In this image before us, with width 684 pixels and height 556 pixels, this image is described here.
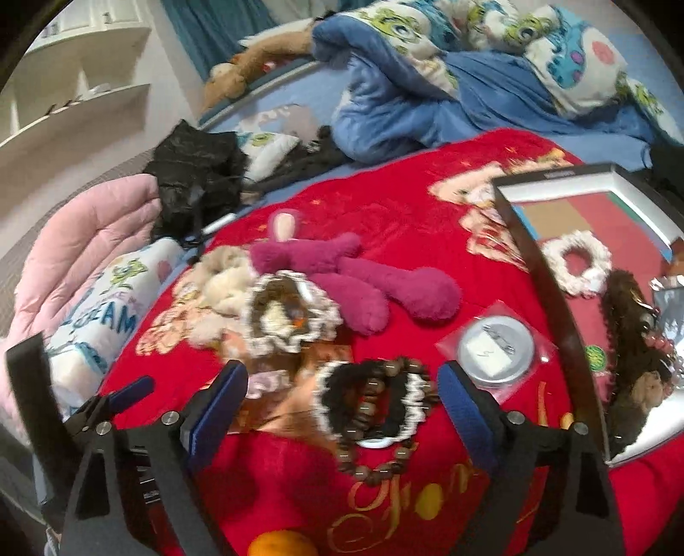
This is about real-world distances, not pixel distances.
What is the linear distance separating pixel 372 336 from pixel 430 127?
26.22 inches

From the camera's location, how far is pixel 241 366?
0.336ft

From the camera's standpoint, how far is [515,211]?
194 mm

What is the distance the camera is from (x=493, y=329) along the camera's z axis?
161 mm

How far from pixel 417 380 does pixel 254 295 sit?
0.135m

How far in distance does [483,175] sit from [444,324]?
31.3cm

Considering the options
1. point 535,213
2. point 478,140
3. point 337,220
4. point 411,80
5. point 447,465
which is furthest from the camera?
point 411,80

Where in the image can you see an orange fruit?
[281,543]

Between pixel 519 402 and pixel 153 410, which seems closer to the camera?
pixel 519 402

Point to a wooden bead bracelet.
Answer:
(372,461)

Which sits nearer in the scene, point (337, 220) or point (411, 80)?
point (337, 220)

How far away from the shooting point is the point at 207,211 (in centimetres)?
85.1

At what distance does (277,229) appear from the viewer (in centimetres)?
34.8

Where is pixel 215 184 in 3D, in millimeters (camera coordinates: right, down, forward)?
(-466, -391, 843)

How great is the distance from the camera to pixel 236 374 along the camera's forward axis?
0.097m

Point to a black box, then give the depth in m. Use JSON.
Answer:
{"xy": [526, 239], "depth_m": 0.178}

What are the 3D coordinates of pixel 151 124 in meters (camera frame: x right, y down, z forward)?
(-1.200, -1.051, 1.090)

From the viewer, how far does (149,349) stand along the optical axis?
346 millimetres

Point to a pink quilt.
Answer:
(86, 248)

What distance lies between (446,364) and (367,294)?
0.369ft

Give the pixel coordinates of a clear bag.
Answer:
(496, 347)

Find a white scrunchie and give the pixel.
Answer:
[576,261]

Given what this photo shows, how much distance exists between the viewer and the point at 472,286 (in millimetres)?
204
